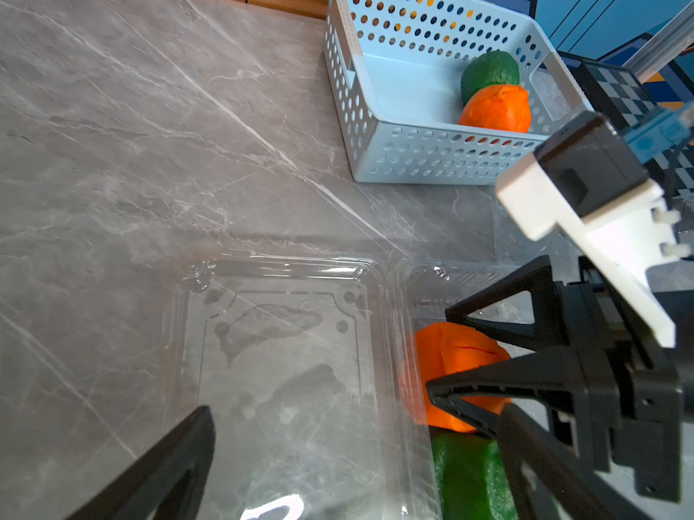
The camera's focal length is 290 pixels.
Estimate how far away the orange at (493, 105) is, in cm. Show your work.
Physical span ≈ 6.8 cm
Opposite edges: (467, 103), (530, 110)
Apparent span = sqrt((530 - 467)^2 + (110 - 103)^2) = 63 px
Depth = focal length * physical span / apparent span = 290 * 6.8 / 63 = 31.3 cm
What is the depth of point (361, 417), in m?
0.21
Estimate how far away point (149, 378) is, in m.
0.18
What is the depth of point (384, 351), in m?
0.23
